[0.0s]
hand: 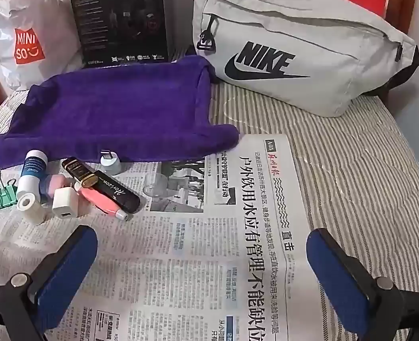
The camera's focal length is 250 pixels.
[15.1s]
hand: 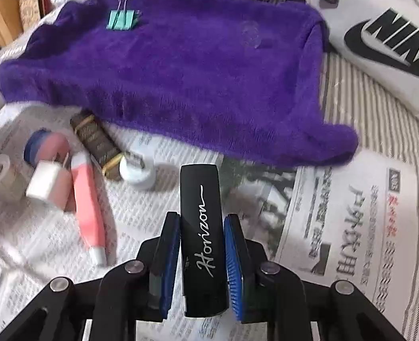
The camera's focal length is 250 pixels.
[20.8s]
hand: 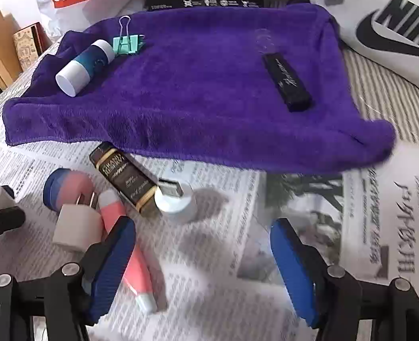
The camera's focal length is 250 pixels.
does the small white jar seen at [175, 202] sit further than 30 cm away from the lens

no

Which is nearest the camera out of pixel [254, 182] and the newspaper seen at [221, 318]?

the newspaper seen at [221, 318]

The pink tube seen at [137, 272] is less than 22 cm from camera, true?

yes

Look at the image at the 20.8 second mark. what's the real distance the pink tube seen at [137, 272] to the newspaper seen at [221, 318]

5 cm

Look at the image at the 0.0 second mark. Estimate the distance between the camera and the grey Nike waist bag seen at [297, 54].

33 cm

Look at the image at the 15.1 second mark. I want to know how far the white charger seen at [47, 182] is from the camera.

14 cm

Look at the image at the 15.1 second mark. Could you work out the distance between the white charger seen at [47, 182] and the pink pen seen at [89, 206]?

4 cm

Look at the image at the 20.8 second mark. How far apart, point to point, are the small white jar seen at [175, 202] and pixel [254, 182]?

6 cm

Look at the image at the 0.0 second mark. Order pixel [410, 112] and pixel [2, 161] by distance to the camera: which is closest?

pixel [2, 161]

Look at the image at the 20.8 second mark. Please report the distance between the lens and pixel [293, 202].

15 cm

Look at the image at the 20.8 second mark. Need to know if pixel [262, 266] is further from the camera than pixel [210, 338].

yes

